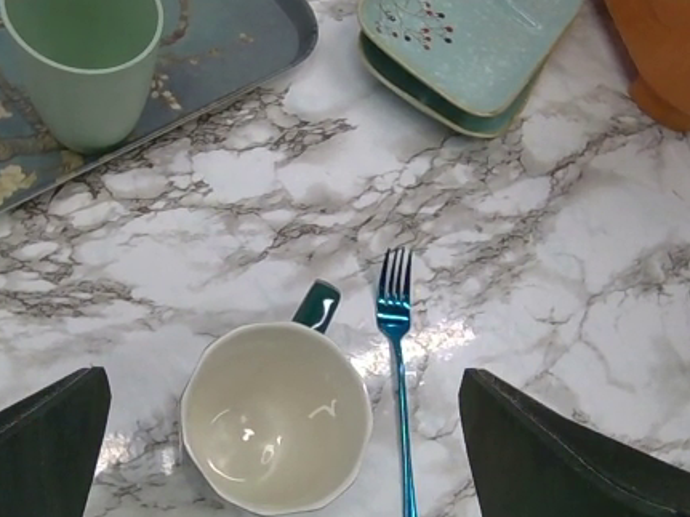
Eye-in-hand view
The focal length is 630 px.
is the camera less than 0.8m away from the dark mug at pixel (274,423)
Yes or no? Yes
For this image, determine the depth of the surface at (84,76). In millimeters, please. Somewhere near 305mm.
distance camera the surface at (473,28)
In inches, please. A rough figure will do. Roughly 20in.
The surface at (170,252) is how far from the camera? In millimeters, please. The camera is 394mm from the surface at (170,252).
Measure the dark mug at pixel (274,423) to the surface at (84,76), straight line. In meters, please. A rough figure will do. Close to 0.21m.
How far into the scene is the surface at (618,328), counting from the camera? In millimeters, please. That's 476mm.
